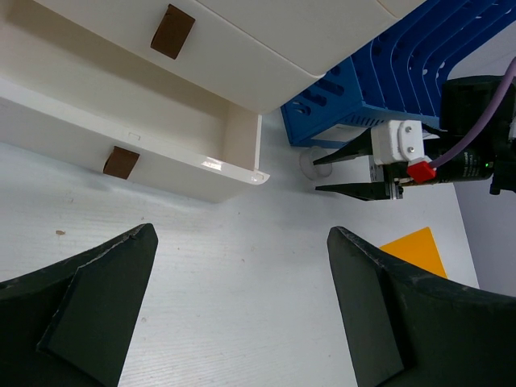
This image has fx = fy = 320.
Q: Pulling the open bottom drawer at (161,153) toward the side edge of the photo it's farthest from: right or left?
A: right
Q: If the picture stays fixed, which way must the frame move to put the open bottom drawer at (161,153) in the centre, left or right?
A: left
